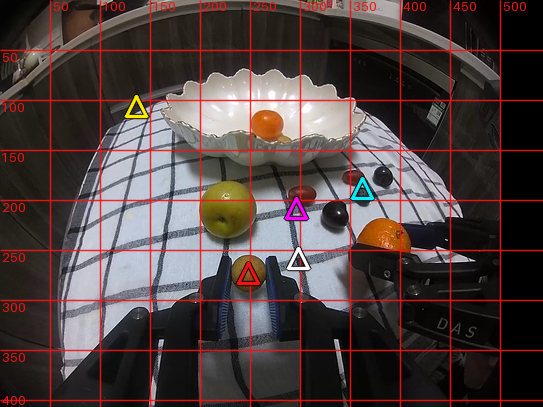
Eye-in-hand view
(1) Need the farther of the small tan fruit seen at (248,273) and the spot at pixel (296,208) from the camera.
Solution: the spot at pixel (296,208)
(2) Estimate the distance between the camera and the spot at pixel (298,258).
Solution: 0.157 m
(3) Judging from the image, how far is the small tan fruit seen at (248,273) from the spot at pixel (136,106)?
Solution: 0.833 m
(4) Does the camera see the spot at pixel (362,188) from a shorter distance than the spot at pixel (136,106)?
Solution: yes
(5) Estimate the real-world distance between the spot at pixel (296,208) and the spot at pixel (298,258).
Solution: 0.055 m
